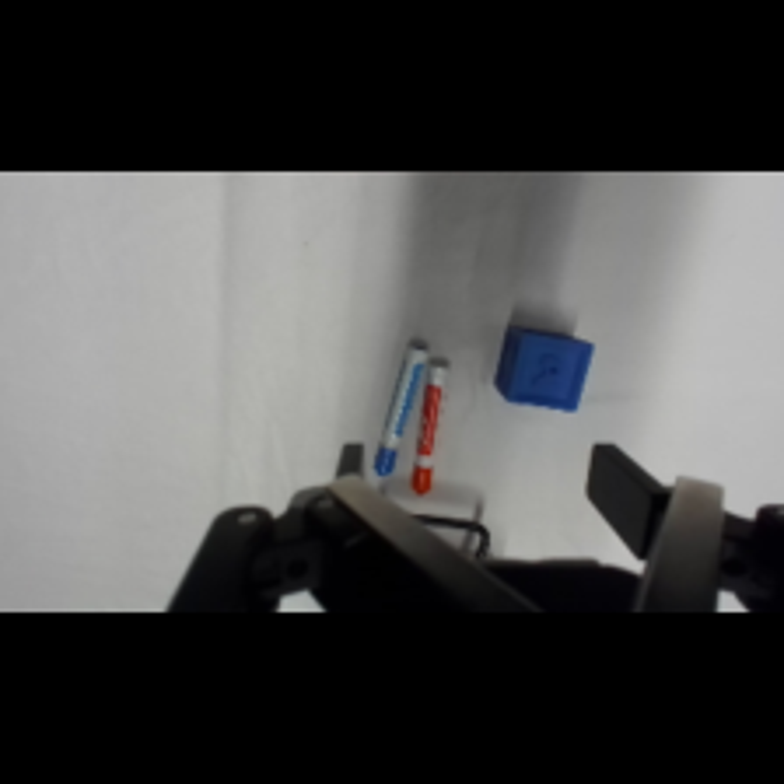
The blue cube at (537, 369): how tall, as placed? 2 in.
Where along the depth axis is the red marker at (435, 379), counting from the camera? 14 in.
